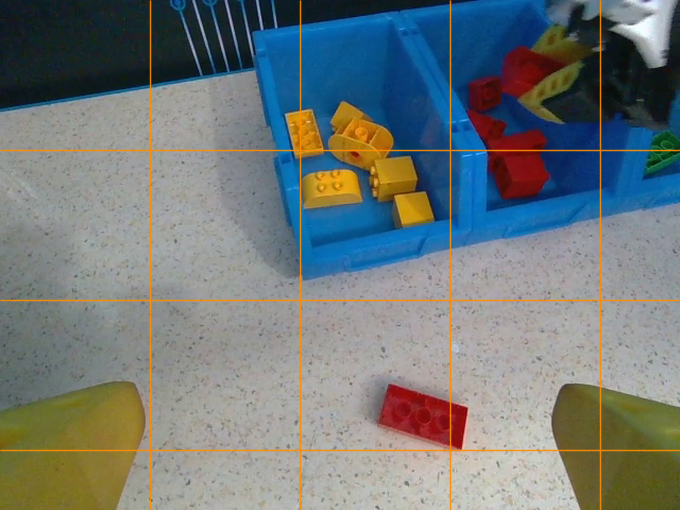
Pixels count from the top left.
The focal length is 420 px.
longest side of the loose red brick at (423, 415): 6 centimetres
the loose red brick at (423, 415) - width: 3 centimetres
